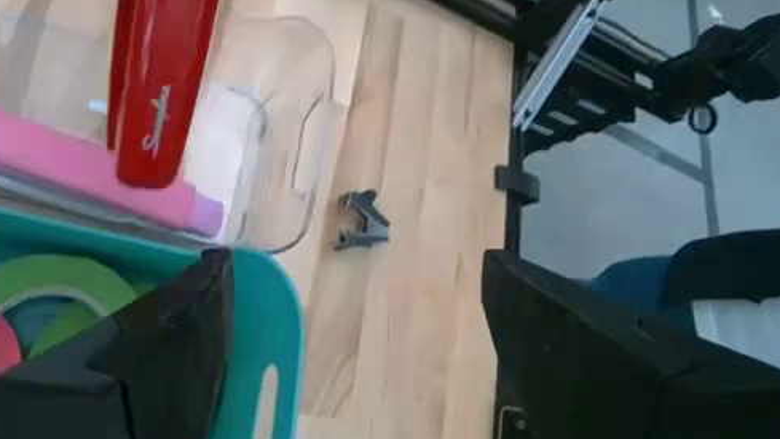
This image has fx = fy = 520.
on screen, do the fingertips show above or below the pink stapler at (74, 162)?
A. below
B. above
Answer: A
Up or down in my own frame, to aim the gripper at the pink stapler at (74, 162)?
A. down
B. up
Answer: A
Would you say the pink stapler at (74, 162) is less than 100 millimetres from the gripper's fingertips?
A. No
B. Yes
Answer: A
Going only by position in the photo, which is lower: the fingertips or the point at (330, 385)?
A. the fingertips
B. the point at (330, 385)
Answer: B
